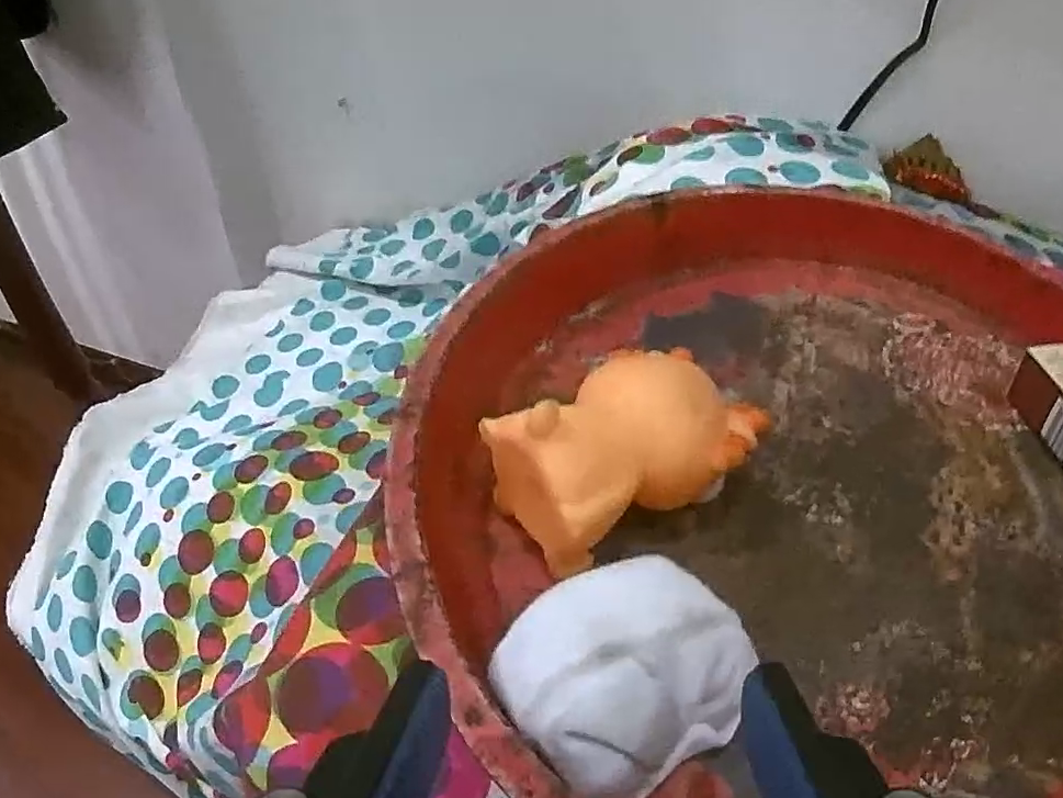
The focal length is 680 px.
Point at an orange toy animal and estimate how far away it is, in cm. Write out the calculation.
Pixel: (649, 431)
Edges: (505, 512), (717, 388)
Size in the image = sqrt((717 - 505)^2 + (512 - 388)^2) = 246 px
Physical size ≈ 7.5 cm
Distance = focal length * physical size / size in the image = 680 * 7.5 / 246 = 20.7 cm
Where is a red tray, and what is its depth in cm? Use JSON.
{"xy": [1040, 654], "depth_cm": 18.2}
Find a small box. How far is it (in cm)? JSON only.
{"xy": [1058, 396], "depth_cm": 22.5}
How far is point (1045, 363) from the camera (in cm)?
23.2
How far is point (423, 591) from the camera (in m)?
0.158
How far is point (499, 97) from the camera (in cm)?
48.2
